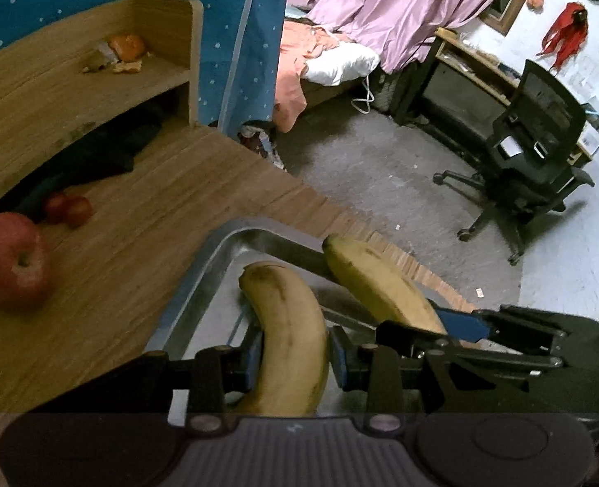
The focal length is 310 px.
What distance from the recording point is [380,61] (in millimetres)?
1618

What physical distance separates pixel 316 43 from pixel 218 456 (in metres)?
1.681

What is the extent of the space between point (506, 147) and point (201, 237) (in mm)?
1483

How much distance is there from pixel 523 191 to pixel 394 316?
142.4cm

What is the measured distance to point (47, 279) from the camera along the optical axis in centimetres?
15.7

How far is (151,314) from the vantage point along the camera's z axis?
0.184m

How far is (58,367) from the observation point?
0.144 metres

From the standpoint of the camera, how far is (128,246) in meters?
0.206

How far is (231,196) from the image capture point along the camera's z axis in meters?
0.254

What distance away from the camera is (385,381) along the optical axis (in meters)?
0.077

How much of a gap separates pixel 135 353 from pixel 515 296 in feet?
5.514

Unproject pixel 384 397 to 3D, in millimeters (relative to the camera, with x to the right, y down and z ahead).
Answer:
(22, 39, 69)

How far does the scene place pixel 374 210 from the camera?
4.443ft

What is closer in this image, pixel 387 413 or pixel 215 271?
pixel 387 413

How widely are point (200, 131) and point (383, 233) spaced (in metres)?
1.100

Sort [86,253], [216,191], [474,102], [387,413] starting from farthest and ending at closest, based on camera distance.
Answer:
[474,102] → [216,191] → [86,253] → [387,413]

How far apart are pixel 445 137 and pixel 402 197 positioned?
0.892m

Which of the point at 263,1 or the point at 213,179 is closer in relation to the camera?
the point at 213,179

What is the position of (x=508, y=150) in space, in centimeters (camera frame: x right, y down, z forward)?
(98.4, -45.4, 114.7)

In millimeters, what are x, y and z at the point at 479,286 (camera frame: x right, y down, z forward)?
(860, 192, 1264)

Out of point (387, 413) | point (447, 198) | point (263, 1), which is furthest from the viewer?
point (447, 198)

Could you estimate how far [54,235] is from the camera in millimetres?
192

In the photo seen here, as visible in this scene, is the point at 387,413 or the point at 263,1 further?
the point at 263,1
